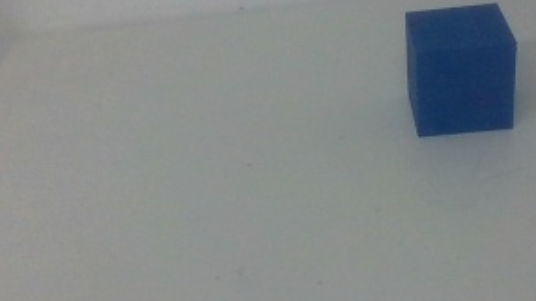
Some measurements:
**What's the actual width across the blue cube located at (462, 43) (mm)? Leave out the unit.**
53

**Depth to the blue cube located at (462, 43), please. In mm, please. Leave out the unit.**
417

